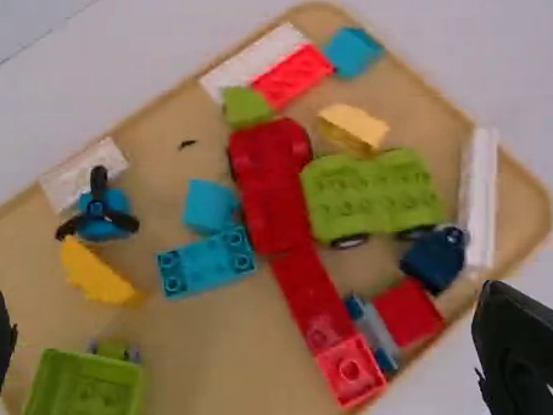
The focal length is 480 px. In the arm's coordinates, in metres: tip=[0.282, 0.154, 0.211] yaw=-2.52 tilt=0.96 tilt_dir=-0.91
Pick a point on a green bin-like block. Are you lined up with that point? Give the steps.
Green bin-like block: at (83, 390)
Going straight down, the gripper lands at: (265, 369)
Offset right in the picture ≈ -0.113 m
Offset up in the picture ≈ -0.012 m
Picture right, in the arm's axes = (cos(yaw), sin(yaw)) = (cos(-2.52), sin(-2.52)) = (-0.813, -0.582)
Picture up, in the arm's axes = (-sin(yaw), cos(yaw)) = (0.582, -0.813)
Move = offset right × picture right + offset up × picture up = -0.113 × (-0.813, -0.582) + (-0.012) × (0.582, -0.813) = (0.085, 0.076) m
New position = tip + move = (0.282, 0.154) + (0.085, 0.076) = (0.367, 0.230) m
Length of the move = √(0.085² + 0.076²) = 0.114 m
Lined up (within 0.02 m)? 0.114 ≥ 0.02, so no
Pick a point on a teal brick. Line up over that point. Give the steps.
Teal brick: at (206, 264)
Going straight down, the gripper lands at: (265, 369)
Offset right in the picture ≈ -0.038 m
Offset up in the picture ≈ 0.064 m
Picture right, in the arm's axes = (cos(yaw), sin(yaw)) = (cos(-2.52), sin(-2.52)) = (-0.813, -0.582)
Picture up, in the arm's axes = (-sin(yaw), cos(yaw)) = (0.582, -0.813)
Move = offset right × picture right + offset up × picture up = -0.038 × (-0.813, -0.582) + 0.064 × (0.582, -0.813) = (0.068, -0.030) m
New position = tip + move = (0.282, 0.154) + (0.068, -0.030) = (0.350, 0.124) m
Length of the move = √(0.068² + (-0.030)²) = 0.074 m
Lined up to begin with (within 0.02 m)? 0.074 ≥ 0.02, so no
